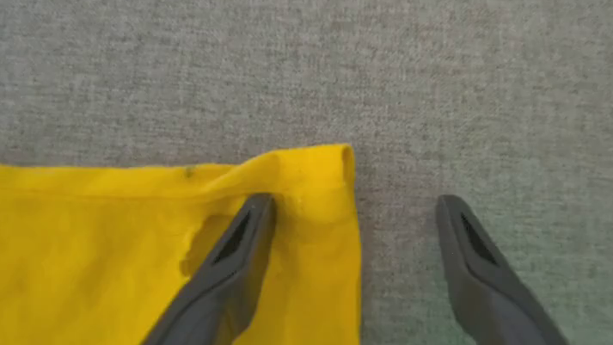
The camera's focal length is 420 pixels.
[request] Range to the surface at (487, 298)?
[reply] 74 mm
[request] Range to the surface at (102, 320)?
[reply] 98 mm
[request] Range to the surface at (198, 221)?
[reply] 100 mm
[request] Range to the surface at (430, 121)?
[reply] 108 mm
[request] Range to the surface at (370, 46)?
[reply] 113 mm
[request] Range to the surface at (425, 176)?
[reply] 105 mm
